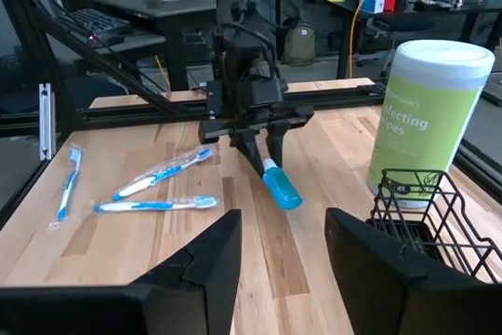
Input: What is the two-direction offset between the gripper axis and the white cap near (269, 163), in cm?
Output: The in-plane displacement from the gripper axis to the white cap near (269, 163) amounts to 0.2 centimetres to the right and 9.6 centimetres down.
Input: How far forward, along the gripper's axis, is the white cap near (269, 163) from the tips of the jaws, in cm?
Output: Looks like 32.5 centimetres.
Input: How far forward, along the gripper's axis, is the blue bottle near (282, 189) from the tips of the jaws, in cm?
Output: Looks like 27.6 centimetres.
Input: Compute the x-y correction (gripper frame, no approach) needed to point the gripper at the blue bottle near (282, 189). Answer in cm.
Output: It's 1.9 centimetres to the right and 11.6 centimetres down in the gripper's frame.
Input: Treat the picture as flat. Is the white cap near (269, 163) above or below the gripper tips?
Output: The white cap near (269, 163) appears above the gripper tips in the picture.
